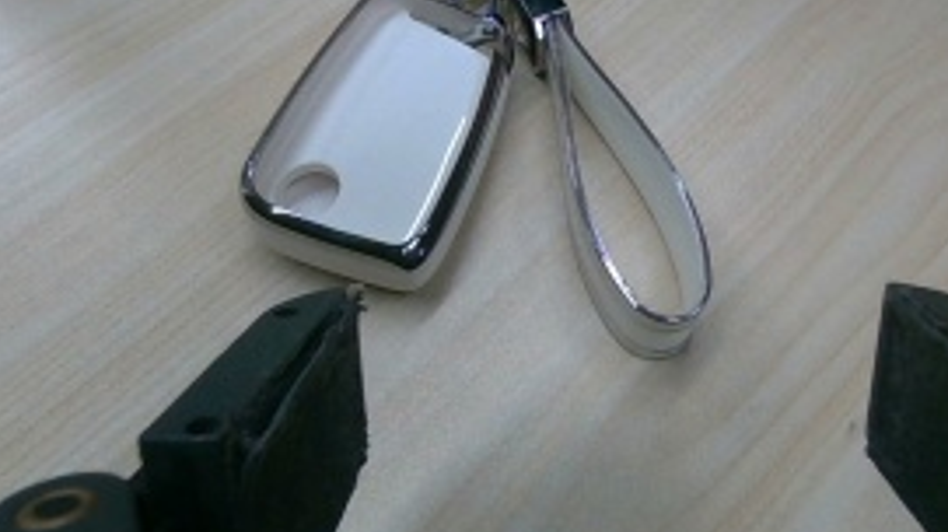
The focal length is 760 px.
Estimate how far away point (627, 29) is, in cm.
18.4
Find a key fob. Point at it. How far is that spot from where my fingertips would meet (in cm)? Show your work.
Where the fingertips would meet: pixel (624, 327), depth ~ 11.4 cm
Key fob: pixel (365, 162), depth ~ 14.7 cm
Forward = object depth - fingertip depth = 14.7 - 11.4 = 3.3 cm
Right of the fingertips ~ -4.7 cm
Down from the fingertips ~ -3.0 cm
Distance = sqrt(forward**2 + right**2 + down**2) = sqrt(3.3**2 + (-4.7)**2 + (-3.0)**2) = 6.5 cm
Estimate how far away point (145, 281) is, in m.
0.14
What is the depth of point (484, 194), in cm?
15.9
